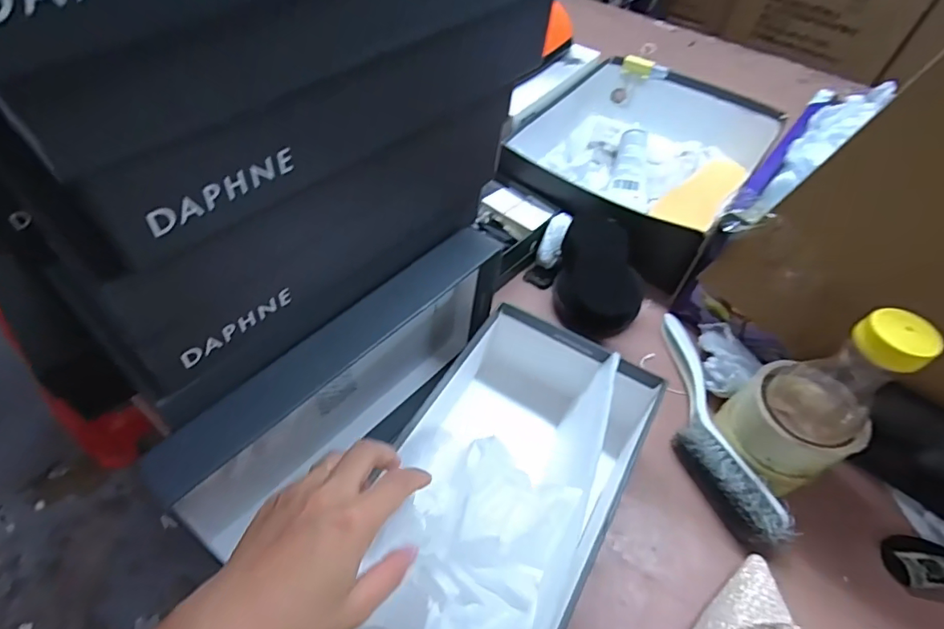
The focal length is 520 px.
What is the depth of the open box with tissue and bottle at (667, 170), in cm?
69.5
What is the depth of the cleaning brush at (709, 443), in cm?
48.2
